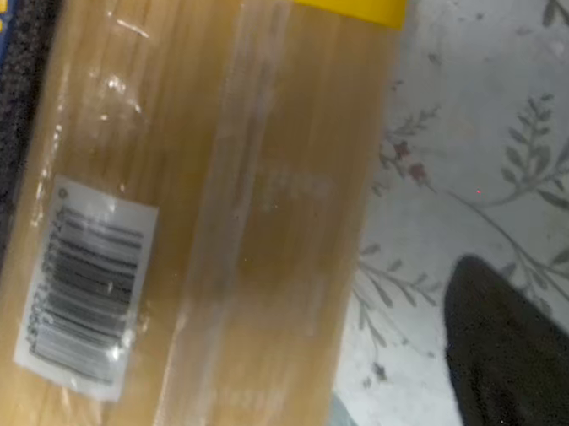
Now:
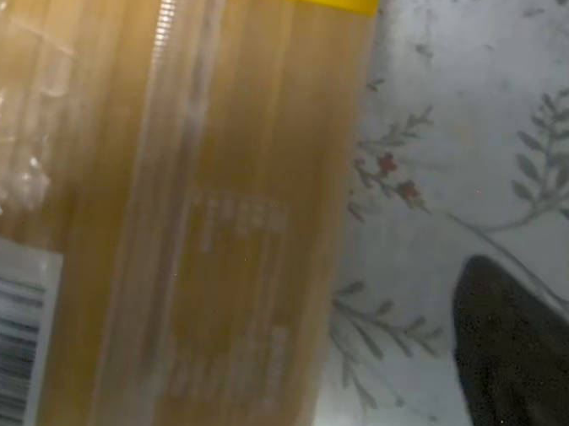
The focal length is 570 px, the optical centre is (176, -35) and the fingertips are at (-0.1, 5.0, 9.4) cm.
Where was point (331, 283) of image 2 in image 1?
[357, 242]
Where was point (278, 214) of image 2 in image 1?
[321, 184]
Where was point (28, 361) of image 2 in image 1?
[127, 290]
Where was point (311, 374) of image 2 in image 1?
[339, 314]
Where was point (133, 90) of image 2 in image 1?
[214, 81]
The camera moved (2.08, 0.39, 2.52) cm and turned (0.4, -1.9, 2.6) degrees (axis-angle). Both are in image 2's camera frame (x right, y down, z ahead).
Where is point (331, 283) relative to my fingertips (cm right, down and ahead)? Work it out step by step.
Same point in image 1: (357, 242)
Lens distortion: small
Corrected for the turn = (357, 242) rotated by (-0.4, 1.9, -2.6) degrees = (391, 241)
Shift in x = 391 − 331 = 60 px
Pixels from centre = 391 − 176 = 215 px
Depth = (focal length × move right − pixels from centre × move ahead) / shift = (570 × 2.08 − 215 × 2.52) / 60 = (1185.6 − 541.8) / 60 = 643.8 / 60 = 10.7 cm
Right of the camera ≈ 3.0 cm
Down from the camera ≈ 5.6 cm
From the fingertips = (right, down, depth) − fingertips = (3.0, 5.6, 10.7) − (-0.1, 5.0, 9.4) = (3.1, 0.6, 1.3) cm
Between the fingers? maybe
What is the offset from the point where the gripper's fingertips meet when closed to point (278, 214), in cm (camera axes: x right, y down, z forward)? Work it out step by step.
Same point in image 1: (321, 184)
Lens distortion: small
Corrected for the turn = (321, 184) rotated by (-0.4, 1.9, -2.6) degrees = (352, 183)
Shift in x = 352 − 278 = 74 px
Pixels from centre = 352 − 176 = 176 px
Depth = (focal length × move right − pixels from centre × move ahead) / shift = (570 × 2.08 − 176 × 2.52) / 74 = (1185.6 − 443.52) / 74 = 742.08 / 74 = 10.0 cm
Right of the camera ≈ 1.8 cm
Down from the camera ≈ 4.2 cm
From the fingertips = (right, down, depth) − fingertips = (1.8, 4.2, 10.0) − (-0.1, 5.0, 9.4) = (1.9, -0.8, 0.6) cm
Between the fingers? maybe
